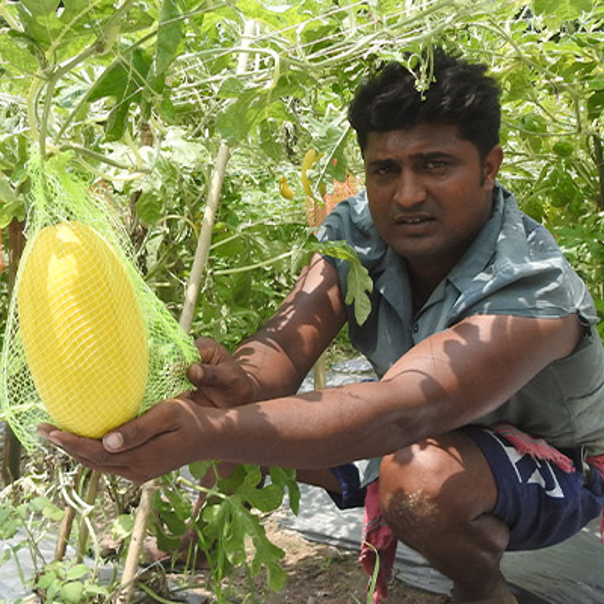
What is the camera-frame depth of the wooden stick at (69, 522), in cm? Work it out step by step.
Edge pixels: (81, 472), (56, 560)
True size parallel to the image plane ≈ 22.5 cm
Size in the image = √((81 - 56)² + (560 - 472)²) = 91 px
Focal length ≈ 780 px
Depth = focal length · true size / size in the image = 780 · 22.5 / 91 = 192.9 cm
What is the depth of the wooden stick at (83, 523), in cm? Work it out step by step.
Edge pixels: (96, 471), (77, 561)
True size parallel to the image plane ≈ 21.8 cm
Size in the image = √((96 - 77)² + (561 - 471)²) = 92 px
Depth = focal length · true size / size in the image = 780 · 21.8 / 92 = 184.8 cm
